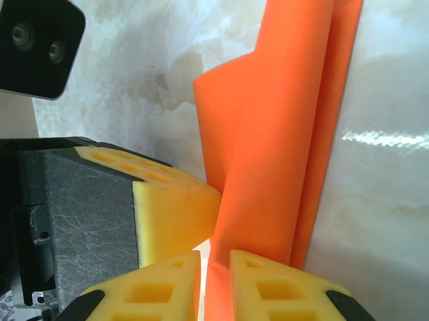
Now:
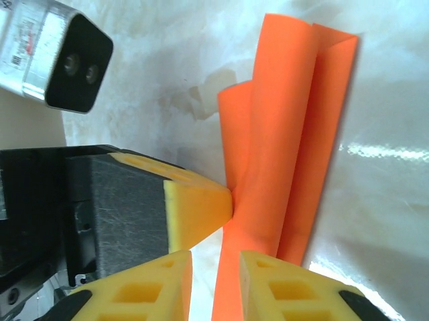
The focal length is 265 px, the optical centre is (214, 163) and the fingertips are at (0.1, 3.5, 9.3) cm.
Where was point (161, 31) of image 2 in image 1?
[126, 13]
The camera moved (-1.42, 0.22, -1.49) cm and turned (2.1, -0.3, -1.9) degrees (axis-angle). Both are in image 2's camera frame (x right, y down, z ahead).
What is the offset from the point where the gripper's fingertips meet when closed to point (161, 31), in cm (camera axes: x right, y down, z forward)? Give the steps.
Match in image 1: (126, 13)
Lens distortion: small
With the camera's turn undone = (126, 13) rotated by (-2.1, 0.3, 1.9) degrees = (134, 23)
Shift in x = 134 - 161 = -27 px
Pixels from centre = 134 - 214 = -80 px
Depth = (focal length × move right - pixels from centre × move ahead) / shift = (265 × (-1.42) - (-80) × (-1.49)) / (-27) = (-376.3 - 119.2) / (-27) = -495.5 / (-27) = 18.4 cm
Right of the camera ≈ -3.7 cm
Down from the camera ≈ -9.4 cm
Offset = (right, down, depth) - fingertips = (-3.7, -9.4, 18.4) - (0.1, 3.5, 9.3) = (-3.8, -12.9, 9.1) cm
Between the fingers? no
